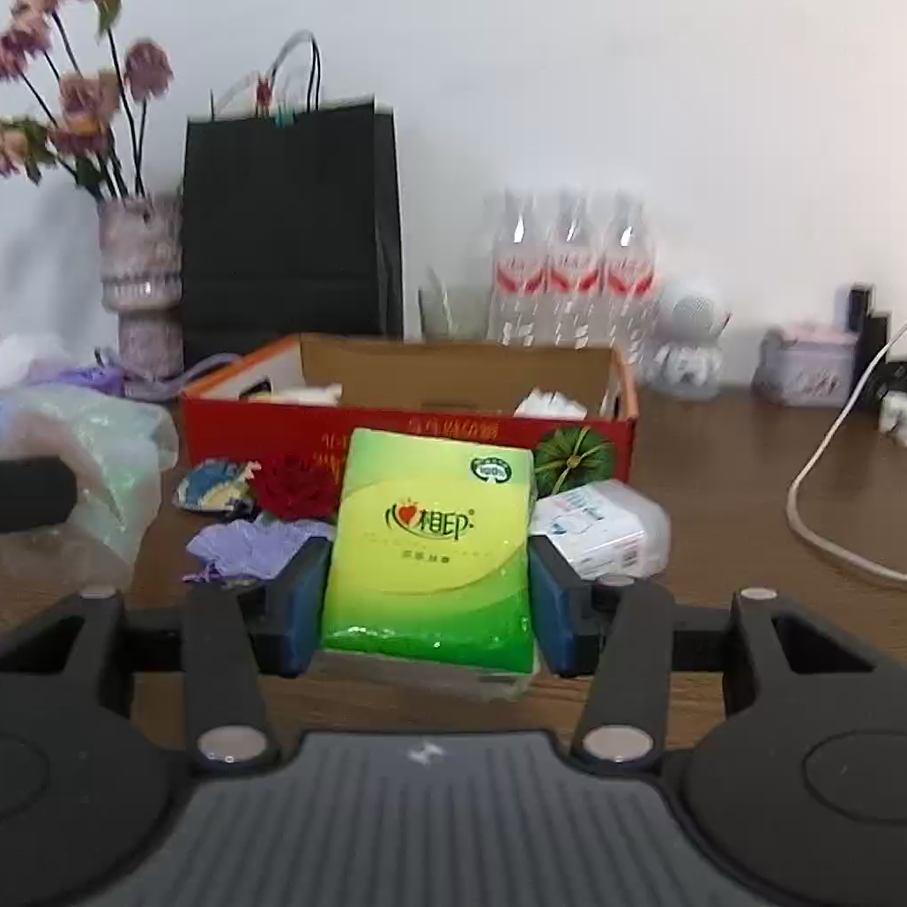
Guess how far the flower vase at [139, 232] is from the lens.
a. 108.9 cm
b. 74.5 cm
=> b. 74.5 cm
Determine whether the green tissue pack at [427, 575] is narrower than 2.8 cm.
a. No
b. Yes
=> a. No
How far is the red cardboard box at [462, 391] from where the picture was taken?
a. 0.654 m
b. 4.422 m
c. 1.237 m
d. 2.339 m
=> a. 0.654 m
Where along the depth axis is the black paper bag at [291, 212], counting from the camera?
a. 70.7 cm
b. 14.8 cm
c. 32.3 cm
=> a. 70.7 cm
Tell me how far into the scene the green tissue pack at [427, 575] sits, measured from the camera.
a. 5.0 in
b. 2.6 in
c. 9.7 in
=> a. 5.0 in
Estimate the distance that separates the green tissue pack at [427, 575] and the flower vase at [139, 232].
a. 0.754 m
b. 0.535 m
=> a. 0.754 m
